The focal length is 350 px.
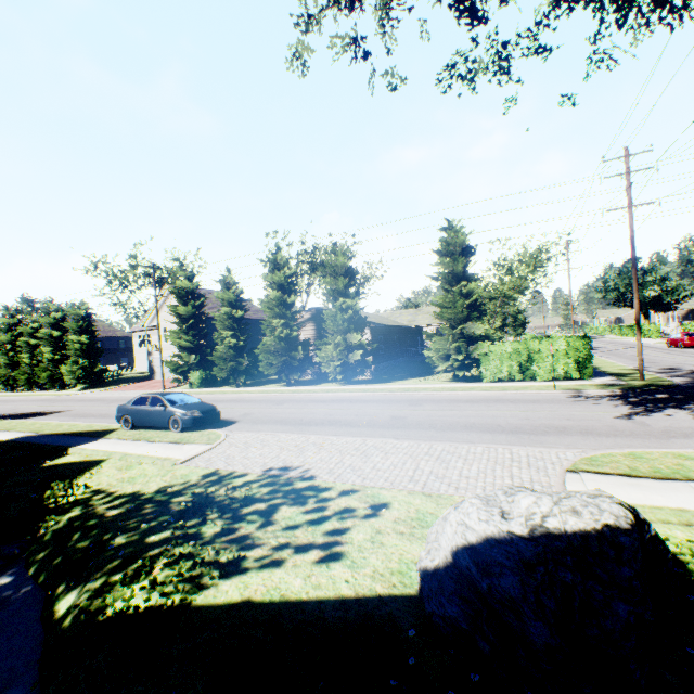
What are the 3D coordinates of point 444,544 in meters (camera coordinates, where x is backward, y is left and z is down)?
(-4.22, -1.18, 2.41)

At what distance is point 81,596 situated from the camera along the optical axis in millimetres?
5211

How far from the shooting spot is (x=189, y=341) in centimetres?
3306

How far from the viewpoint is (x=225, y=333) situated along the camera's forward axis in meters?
30.4

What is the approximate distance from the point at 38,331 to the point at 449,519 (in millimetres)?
59834

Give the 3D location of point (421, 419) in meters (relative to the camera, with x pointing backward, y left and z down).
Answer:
(-13.75, -2.94, 2.86)

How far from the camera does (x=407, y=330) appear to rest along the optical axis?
40.8 meters

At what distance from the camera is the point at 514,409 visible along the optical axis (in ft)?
46.5

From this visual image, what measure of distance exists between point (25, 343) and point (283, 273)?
40226mm

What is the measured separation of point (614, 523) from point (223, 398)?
23.9m

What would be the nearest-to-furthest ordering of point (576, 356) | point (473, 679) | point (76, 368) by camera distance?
point (473, 679), point (576, 356), point (76, 368)

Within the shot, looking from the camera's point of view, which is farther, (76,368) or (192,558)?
(76,368)

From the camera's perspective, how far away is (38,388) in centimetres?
4475

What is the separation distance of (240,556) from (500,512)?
406 cm

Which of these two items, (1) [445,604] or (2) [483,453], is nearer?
(1) [445,604]

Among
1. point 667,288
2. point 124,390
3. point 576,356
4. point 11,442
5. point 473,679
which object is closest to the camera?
point 473,679

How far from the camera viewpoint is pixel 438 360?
22.8 metres

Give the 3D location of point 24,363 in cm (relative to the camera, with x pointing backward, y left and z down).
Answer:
(-4506, 4189, 218)

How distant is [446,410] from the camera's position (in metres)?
15.0

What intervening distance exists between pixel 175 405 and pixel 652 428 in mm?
17009

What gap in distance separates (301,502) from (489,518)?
4.34m

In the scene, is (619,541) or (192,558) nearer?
(619,541)

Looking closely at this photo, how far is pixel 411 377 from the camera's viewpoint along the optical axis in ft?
91.8
